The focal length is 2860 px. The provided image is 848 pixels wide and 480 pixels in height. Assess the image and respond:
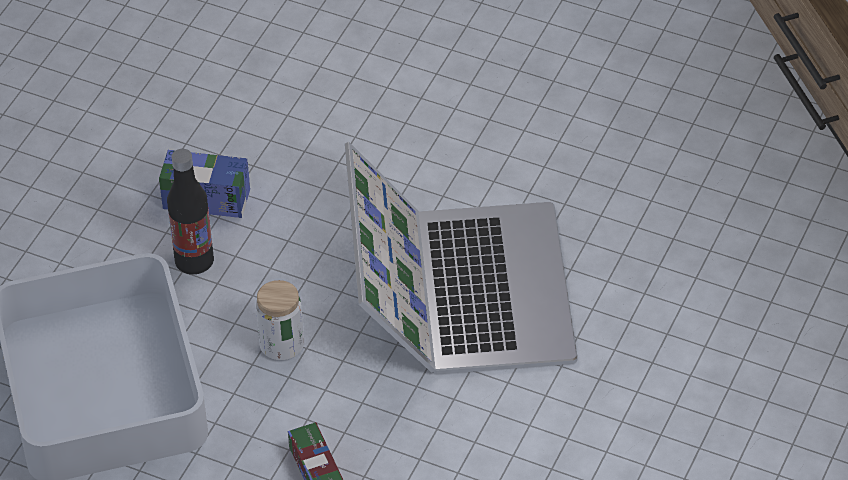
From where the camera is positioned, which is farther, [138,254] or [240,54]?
[240,54]

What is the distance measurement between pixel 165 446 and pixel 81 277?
319 millimetres

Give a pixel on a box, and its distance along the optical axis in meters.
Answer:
[215, 181], 4.370 meters

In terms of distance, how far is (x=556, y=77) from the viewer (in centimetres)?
460.4

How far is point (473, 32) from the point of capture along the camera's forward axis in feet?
15.343

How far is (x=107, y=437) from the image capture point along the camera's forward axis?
159.17 inches

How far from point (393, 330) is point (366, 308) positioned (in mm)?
65

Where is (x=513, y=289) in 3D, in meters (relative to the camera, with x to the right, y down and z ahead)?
(0.134, 0.074, 4.292)

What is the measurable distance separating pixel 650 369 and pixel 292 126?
0.741m

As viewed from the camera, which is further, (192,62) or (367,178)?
(192,62)

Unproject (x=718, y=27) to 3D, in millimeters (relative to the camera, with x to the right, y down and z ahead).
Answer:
(482, -348, 4673)

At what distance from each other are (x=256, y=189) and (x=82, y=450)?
597 millimetres

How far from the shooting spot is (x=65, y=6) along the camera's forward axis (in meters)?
4.736

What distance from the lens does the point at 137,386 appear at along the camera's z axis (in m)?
4.194

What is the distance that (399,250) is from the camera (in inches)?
167.91

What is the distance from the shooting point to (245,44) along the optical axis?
15.317 ft

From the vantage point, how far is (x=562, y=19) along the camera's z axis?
15.396 ft

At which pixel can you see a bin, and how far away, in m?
[100, 367], 4.220 m
